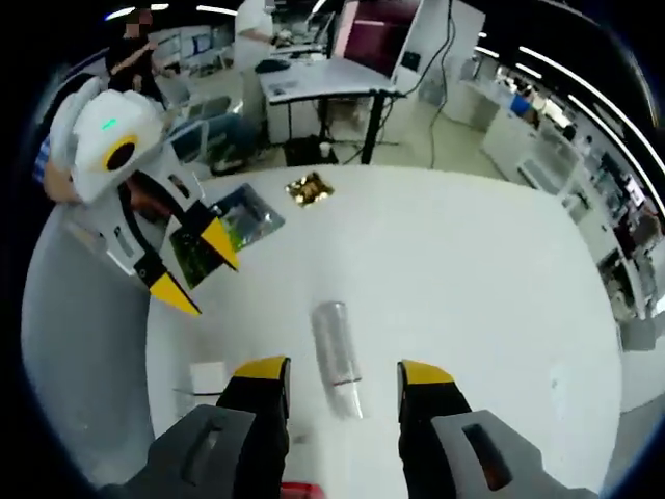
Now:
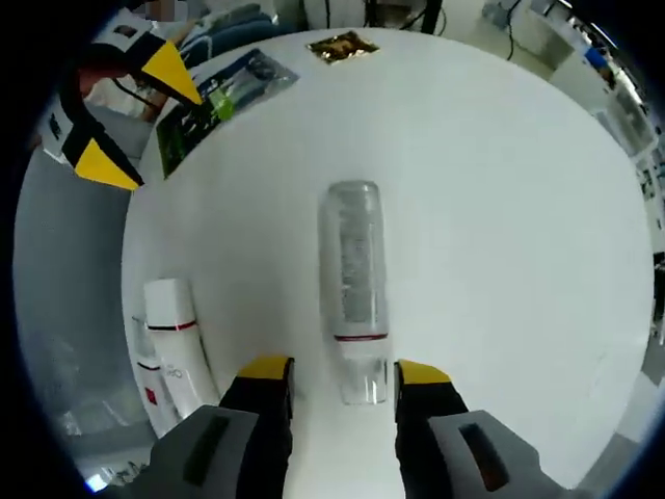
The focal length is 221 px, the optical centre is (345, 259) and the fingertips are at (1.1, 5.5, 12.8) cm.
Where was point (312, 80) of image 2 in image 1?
[293, 223]
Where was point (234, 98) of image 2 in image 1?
[239, 231]
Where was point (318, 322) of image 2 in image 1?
[320, 383]
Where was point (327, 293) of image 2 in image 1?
[323, 366]
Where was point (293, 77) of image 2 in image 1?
[280, 220]
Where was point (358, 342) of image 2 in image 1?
[347, 384]
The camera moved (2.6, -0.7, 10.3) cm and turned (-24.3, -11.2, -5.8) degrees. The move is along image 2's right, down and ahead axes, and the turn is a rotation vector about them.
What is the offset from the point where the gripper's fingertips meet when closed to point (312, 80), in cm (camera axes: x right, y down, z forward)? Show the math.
Same point in image 1: (293, 223)
Lens distortion: too large to triangulate
Depth by eye ~ 15.1 cm
Right of the camera ~ -3.1 cm
Down from the camera ~ -16.4 cm
From the fingertips = (right, down, depth) - fingertips = (-3.1, -16.4, 15.1) - (1.1, 5.5, 12.8) = (-4.2, -21.9, 2.3) cm
Would the fingertips close on that exact spot? no
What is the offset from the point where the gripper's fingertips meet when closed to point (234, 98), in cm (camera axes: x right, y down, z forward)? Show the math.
Same point in image 1: (239, 231)
Lens distortion: too large to triangulate
Depth by eye ~ 15.1 cm
Right of the camera ~ -10.9 cm
Down from the camera ~ -15.8 cm
From the fingertips = (right, down, depth) - fingertips = (-10.9, -15.8, 15.1) - (1.1, 5.5, 12.8) = (-12.0, -21.3, 2.3) cm
Would the fingertips close on that exact spot? no
